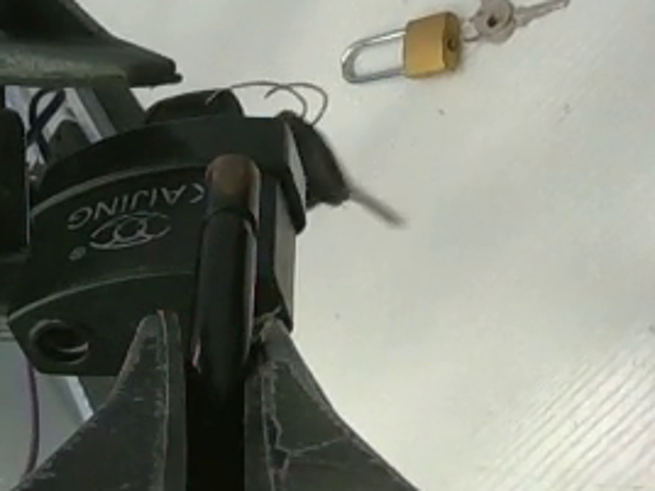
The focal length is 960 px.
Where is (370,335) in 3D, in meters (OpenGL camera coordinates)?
(0.021, -0.046, -0.495)

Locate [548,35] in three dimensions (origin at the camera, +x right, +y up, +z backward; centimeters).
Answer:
(10.1, 9.7, -45.1)

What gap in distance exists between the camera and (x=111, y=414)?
100 millimetres

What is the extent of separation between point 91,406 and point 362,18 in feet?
1.018

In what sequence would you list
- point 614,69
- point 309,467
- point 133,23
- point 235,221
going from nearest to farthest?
point 309,467 → point 235,221 → point 614,69 → point 133,23

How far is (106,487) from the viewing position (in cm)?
8.1

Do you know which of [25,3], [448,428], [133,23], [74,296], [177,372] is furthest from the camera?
[133,23]

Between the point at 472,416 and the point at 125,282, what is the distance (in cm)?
30.3

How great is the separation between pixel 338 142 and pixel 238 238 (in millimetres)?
395

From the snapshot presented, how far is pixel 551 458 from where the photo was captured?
1.390 feet

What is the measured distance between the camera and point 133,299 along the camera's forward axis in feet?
0.586

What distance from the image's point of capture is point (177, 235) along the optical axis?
177 mm

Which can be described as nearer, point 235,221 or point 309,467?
point 309,467

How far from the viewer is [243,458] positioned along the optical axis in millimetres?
90

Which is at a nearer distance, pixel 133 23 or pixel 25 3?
pixel 25 3

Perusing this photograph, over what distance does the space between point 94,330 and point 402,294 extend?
12.15 inches

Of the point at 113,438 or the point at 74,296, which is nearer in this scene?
the point at 113,438

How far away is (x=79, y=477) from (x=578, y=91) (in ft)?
1.274

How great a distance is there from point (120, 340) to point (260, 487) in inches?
4.39

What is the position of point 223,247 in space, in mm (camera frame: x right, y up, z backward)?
(-15, 0, -134)

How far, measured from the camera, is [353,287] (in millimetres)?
506

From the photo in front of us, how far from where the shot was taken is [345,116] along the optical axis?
525mm

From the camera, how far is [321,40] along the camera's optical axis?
0.545m
